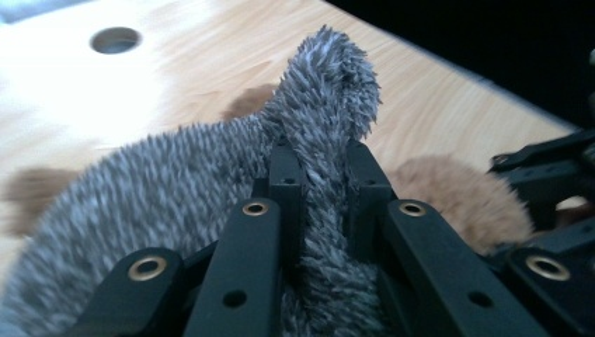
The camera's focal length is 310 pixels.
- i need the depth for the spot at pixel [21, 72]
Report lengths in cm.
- 28.1 centimetres.
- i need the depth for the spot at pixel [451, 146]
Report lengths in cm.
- 28.3 centimetres.
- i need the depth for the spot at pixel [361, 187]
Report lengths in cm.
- 8.2 centimetres.
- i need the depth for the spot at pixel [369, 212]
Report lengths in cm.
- 8.3 centimetres.
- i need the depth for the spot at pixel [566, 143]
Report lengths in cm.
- 16.7 centimetres.
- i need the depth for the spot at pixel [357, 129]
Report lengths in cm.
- 11.0 centimetres.
